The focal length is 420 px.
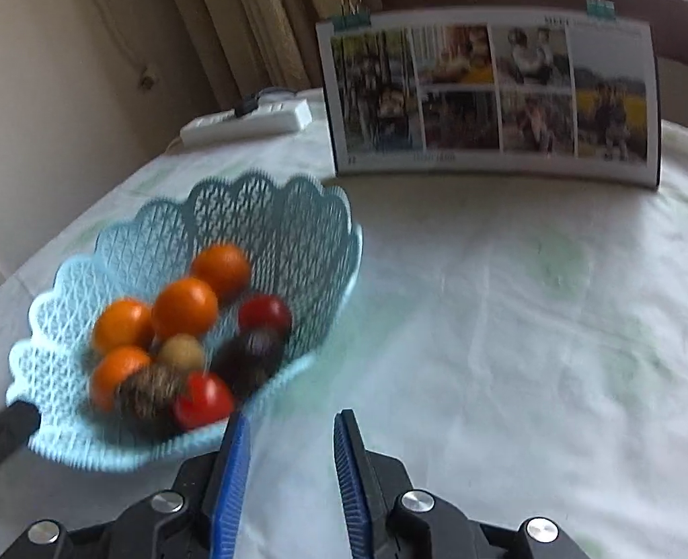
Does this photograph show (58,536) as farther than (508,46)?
No

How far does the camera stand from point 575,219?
26.2 cm

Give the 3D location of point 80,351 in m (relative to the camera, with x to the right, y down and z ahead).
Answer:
(-0.170, 0.044, 0.226)

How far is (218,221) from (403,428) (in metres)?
0.194

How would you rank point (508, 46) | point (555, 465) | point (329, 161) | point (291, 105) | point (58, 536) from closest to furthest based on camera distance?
1. point (58, 536)
2. point (555, 465)
3. point (508, 46)
4. point (329, 161)
5. point (291, 105)

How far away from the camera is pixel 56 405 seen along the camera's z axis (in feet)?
0.592

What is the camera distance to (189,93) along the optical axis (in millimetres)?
812

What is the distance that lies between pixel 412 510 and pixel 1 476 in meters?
0.278

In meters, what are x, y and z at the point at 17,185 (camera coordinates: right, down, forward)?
(-0.594, -0.194, 0.577)

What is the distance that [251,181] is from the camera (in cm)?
27.6

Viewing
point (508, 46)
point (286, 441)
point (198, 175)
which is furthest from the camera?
point (198, 175)

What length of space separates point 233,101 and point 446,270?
30.06 inches

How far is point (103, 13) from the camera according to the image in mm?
603

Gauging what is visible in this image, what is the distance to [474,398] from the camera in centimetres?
18.0

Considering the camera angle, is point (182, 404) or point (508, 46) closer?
point (182, 404)

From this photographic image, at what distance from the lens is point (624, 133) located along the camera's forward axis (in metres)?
0.267

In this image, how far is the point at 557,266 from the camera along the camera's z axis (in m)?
0.233

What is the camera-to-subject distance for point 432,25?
11.16 inches

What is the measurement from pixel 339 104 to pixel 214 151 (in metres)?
0.219

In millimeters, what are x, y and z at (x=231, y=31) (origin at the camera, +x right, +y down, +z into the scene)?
(-210, -512, 712)

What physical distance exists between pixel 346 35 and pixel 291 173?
0.472 feet

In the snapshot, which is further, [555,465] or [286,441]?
[286,441]

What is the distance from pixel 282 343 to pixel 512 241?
0.164 metres
